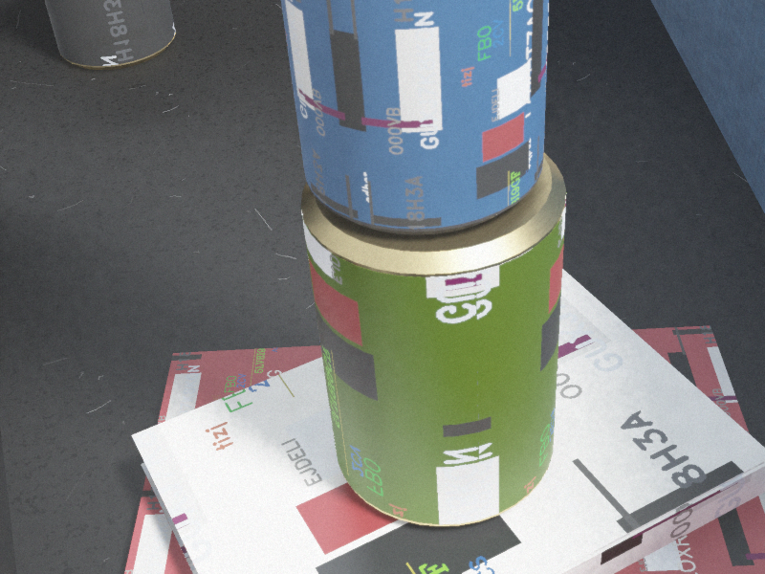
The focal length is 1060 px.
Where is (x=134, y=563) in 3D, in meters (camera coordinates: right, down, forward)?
(-0.083, 0.093, 0.355)

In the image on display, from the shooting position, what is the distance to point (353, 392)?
12.21 inches

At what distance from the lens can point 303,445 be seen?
1.210ft

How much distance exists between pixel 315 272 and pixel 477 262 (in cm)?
5.1

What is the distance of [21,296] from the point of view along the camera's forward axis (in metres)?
0.49

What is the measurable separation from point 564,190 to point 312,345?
0.597 feet

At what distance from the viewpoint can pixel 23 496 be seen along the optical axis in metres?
0.39

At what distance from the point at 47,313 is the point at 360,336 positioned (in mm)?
234

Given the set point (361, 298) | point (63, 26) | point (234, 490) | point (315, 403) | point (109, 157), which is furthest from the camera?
point (63, 26)

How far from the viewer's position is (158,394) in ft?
1.41

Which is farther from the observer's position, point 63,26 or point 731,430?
point 63,26

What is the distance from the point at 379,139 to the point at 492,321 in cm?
6.1

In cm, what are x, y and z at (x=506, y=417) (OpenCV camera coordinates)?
(3.6, 3.8, 30.9)

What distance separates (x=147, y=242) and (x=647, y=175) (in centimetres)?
24.8

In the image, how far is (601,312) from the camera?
0.41m

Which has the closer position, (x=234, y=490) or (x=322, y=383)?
(x=234, y=490)

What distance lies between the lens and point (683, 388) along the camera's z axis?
377 millimetres

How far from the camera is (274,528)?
342 mm

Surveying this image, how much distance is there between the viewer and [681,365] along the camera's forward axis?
40.9 centimetres

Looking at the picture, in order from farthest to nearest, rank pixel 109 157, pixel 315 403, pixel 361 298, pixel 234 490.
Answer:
pixel 109 157, pixel 315 403, pixel 234 490, pixel 361 298

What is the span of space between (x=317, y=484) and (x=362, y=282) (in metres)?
0.10

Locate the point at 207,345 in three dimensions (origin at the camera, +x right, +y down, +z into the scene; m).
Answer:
(-0.074, 0.025, 0.452)

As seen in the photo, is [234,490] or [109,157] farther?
[109,157]
